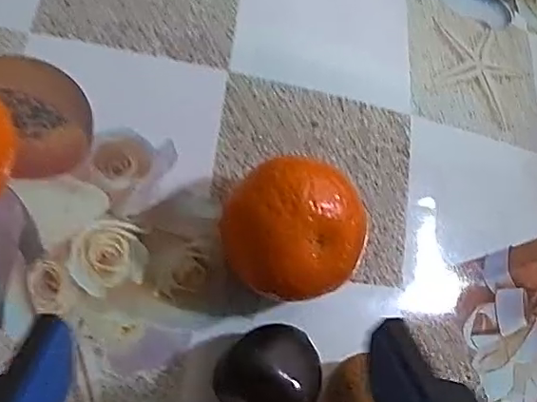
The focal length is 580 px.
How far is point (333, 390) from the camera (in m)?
0.15
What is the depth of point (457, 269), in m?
0.19
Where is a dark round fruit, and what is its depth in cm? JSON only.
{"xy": [270, 370], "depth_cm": 14.3}
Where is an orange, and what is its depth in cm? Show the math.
Pixel: (297, 220)
Opposite edges: (222, 210), (364, 246)
Size in the image = √((364 − 222)² + (246 − 210)²) = 146 px
Physical size ≈ 3.9 cm
Distance = focal length × physical size ÷ size in the image = 580 × 3.9 ÷ 146 = 15.5 cm
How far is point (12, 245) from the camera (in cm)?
16.0
